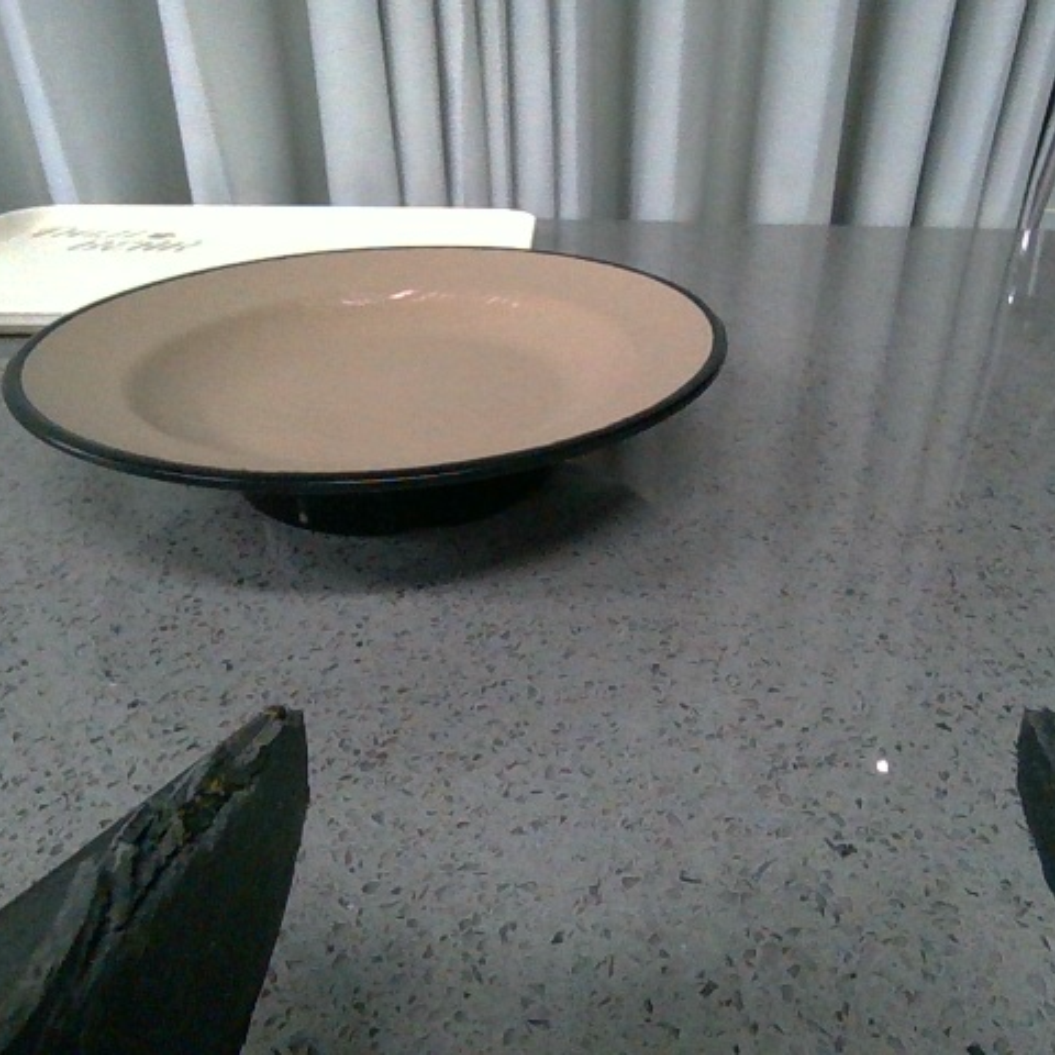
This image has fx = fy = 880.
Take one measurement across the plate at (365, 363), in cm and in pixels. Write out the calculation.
True size ≈ 19.7 cm
Opposite edges: (8, 406), (715, 377)
Size in the image = √((715 − 8)² + (406 − 377)²) = 708 px
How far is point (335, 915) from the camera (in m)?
0.15
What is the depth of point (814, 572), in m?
0.25
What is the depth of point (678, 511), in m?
0.28
